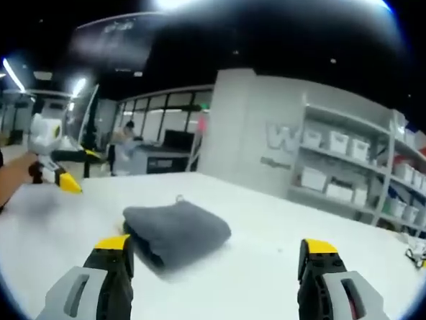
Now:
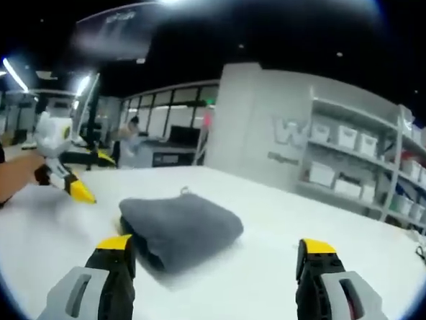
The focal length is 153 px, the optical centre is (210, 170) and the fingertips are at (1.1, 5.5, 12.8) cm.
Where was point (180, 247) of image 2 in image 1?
[176, 249]
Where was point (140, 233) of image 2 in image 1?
[143, 237]
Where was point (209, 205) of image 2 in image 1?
[201, 212]
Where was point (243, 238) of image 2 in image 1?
[232, 242]
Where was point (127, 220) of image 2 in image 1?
[130, 226]
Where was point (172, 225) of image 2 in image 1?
[170, 230]
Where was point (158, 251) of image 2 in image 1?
[159, 252]
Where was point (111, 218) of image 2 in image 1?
[113, 223]
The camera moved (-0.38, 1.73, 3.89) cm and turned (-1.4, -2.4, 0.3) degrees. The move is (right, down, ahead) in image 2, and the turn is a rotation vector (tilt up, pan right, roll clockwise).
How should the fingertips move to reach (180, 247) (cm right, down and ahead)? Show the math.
Match in image 1: (176, 249)
Lens distortion: too large to triangulate
Depth by eye ≈ 18.1 cm
Right of the camera ≈ -4.0 cm
Down from the camera ≈ 10.1 cm
From the fingertips = (right, down, depth) - fingertips = (-4.0, 10.1, 18.1) - (1.1, 5.5, 12.8) = (-5.1, 4.6, 5.3) cm
Would closing now pinch that exact spot? no
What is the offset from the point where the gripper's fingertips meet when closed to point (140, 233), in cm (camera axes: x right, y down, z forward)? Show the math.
Match in image 1: (143, 237)
Lens distortion: too large to triangulate
Depth by eye ≈ 19.0 cm
Right of the camera ≈ -10.1 cm
Down from the camera ≈ 9.0 cm
From the fingertips = (right, down, depth) - fingertips = (-10.1, 9.0, 19.0) - (1.1, 5.5, 12.8) = (-11.2, 3.5, 6.2) cm
Would closing now pinch that exact spot? no
